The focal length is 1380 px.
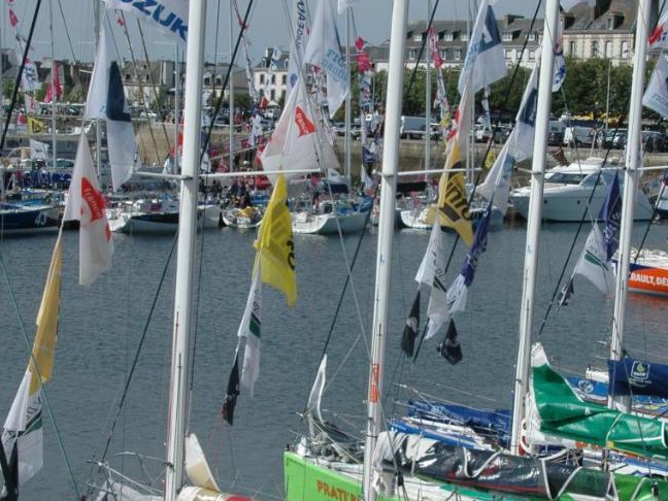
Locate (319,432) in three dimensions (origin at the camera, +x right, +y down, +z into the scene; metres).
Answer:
(-0.27, 3.32, 25.05)

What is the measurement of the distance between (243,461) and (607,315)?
26278 millimetres

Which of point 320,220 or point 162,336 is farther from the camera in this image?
point 320,220

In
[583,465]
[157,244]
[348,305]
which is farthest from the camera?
[157,244]

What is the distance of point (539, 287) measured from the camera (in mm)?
59276

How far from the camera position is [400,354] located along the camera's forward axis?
1615 inches

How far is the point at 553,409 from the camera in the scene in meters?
22.6

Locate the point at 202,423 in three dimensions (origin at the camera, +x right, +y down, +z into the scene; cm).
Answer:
(-329, 433, 3453)

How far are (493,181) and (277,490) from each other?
947cm

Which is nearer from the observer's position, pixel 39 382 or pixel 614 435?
pixel 39 382

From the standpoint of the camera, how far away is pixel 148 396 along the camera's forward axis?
124ft

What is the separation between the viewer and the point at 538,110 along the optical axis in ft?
79.5

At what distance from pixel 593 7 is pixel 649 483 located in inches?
428

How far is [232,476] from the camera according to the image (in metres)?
30.3

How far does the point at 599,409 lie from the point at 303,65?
7515 mm

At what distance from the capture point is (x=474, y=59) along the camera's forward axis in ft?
73.3

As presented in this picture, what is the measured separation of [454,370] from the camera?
42.5 m

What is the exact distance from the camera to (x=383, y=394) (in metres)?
20.4

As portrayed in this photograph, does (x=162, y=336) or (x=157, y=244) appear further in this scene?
(x=157, y=244)

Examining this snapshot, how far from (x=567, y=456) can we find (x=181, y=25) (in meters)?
9.82

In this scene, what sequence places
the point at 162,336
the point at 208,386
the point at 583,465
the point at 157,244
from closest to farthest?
the point at 583,465
the point at 208,386
the point at 162,336
the point at 157,244

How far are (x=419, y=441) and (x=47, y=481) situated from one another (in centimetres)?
1123

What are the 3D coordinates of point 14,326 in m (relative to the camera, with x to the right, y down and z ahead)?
(-10.77, 2.57, 46.89)
